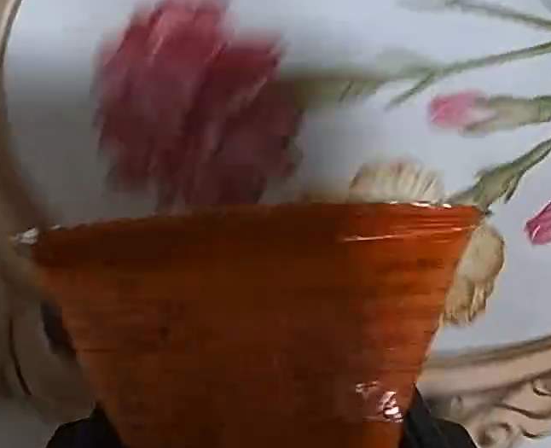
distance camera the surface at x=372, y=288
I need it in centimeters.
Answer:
about 7.2 centimeters
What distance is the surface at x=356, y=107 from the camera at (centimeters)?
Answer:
about 11.2 centimeters
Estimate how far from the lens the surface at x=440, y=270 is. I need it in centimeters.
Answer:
about 7.2 centimeters
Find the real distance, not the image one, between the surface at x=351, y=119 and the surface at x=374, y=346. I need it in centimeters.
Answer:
about 5.6 centimeters
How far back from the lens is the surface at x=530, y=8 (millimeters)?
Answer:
about 109 millimeters
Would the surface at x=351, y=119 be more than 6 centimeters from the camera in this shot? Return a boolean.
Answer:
true
